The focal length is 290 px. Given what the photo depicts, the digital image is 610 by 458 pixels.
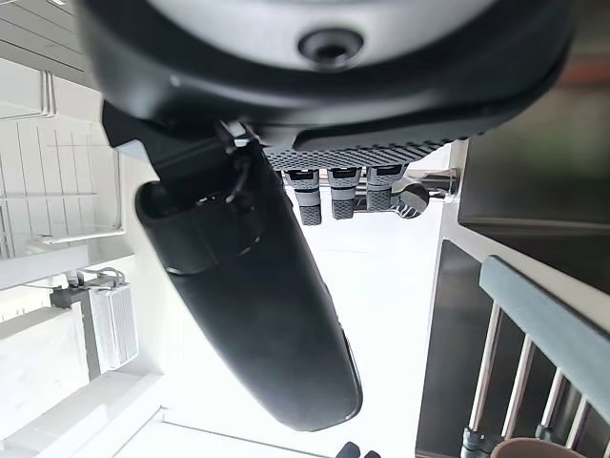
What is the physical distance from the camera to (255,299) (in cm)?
7.1

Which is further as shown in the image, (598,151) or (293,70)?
(598,151)

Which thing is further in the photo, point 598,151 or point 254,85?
point 598,151

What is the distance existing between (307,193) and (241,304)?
10.4 cm

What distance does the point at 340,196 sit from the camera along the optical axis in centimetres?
18.3

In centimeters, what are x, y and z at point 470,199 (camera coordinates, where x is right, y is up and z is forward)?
(19.4, 4.8, 33.5)

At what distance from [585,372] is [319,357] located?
0.536ft

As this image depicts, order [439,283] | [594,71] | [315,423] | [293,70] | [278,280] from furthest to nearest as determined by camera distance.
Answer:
[439,283] > [594,71] > [315,423] > [278,280] > [293,70]

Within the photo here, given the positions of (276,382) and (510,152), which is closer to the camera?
(276,382)

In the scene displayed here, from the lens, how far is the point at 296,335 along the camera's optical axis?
0.258 feet

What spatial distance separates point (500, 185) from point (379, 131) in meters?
0.33

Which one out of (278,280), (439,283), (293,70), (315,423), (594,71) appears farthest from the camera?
(439,283)

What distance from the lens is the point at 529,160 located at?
1.010ft

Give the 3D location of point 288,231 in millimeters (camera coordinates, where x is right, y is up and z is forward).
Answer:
(-4, 2, 70)

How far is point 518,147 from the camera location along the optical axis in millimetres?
310

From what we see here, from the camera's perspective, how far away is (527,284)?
205 mm

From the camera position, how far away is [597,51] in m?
0.27

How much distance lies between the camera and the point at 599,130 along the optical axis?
28.4 cm

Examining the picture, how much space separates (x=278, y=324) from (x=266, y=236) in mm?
25

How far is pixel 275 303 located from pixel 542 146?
36.6 centimetres

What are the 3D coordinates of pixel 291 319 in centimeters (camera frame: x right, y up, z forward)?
(-0.4, -2.1, 7.6)

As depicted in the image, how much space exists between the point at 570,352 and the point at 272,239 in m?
0.20

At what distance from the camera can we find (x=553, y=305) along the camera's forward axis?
0.18 m
